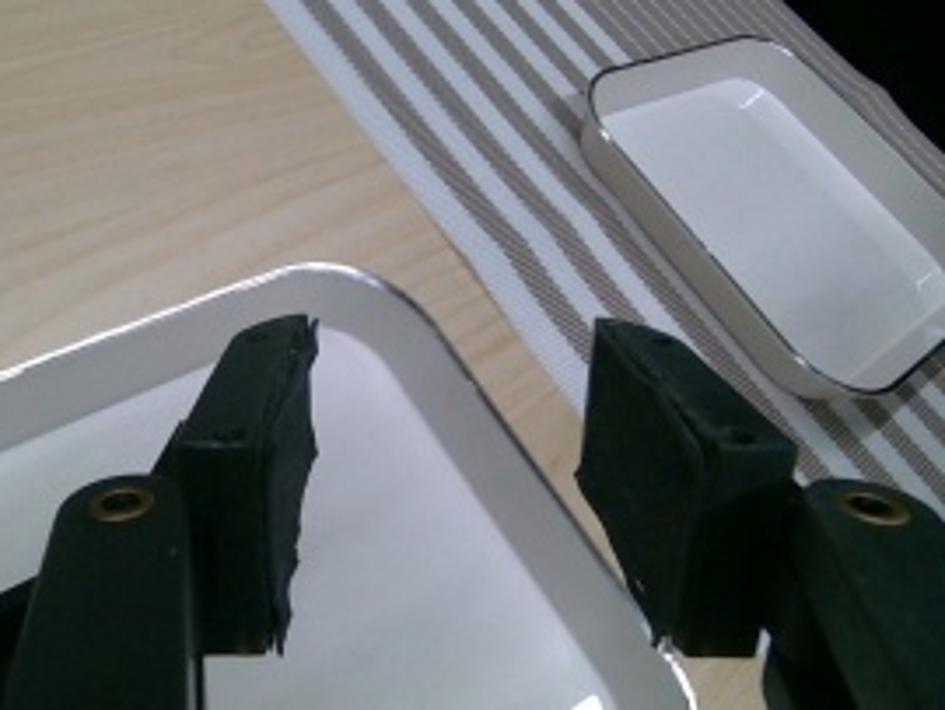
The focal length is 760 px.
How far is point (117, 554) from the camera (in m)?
0.063
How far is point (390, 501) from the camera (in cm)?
18.9
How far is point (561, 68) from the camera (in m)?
0.319
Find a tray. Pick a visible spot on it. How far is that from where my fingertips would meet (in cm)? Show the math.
Where the fingertips would meet: at (457, 386), depth ≈ 11.2 cm
Tray: at (827, 253), depth ≈ 31.0 cm
Ahead = object depth − fingertip depth = 31.0 − 11.2 = 19.8 cm
Right of the fingertips ≈ 17.1 cm
Down from the fingertips ≈ -4.3 cm
Distance = √(ahead² + right² + down²) = √(19.8² + 17.1² + (-4.3)²) = 26.5 cm
